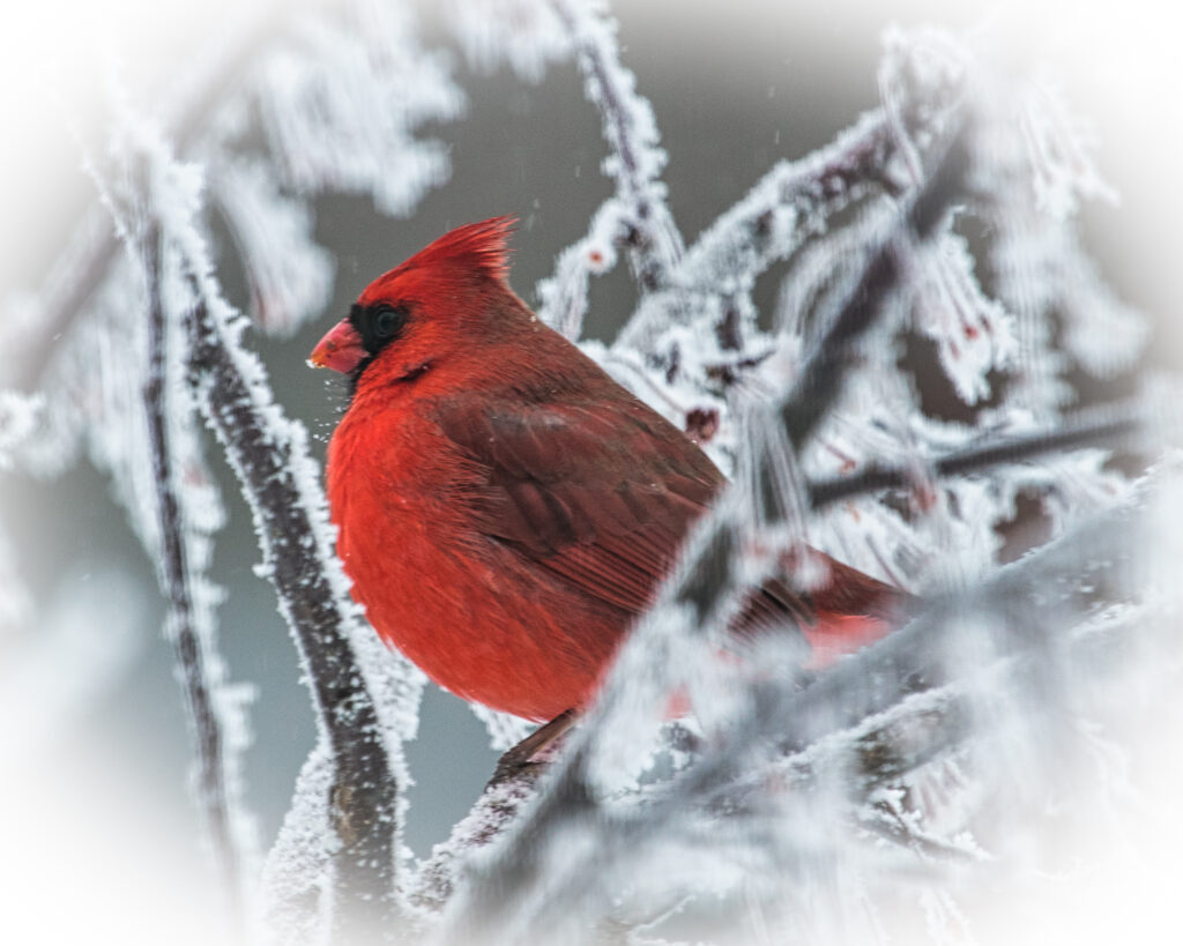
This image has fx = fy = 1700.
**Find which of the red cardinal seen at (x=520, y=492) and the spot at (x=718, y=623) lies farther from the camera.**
the red cardinal seen at (x=520, y=492)

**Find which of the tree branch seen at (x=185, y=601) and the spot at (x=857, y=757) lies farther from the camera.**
the tree branch seen at (x=185, y=601)

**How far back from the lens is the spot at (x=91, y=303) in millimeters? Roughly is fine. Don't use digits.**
five hundred seven millimetres

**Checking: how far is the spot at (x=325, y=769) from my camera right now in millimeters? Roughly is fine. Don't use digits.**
four hundred sixty-six millimetres

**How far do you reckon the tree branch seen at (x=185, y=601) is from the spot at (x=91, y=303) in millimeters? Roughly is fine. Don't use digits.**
ninety-eight millimetres

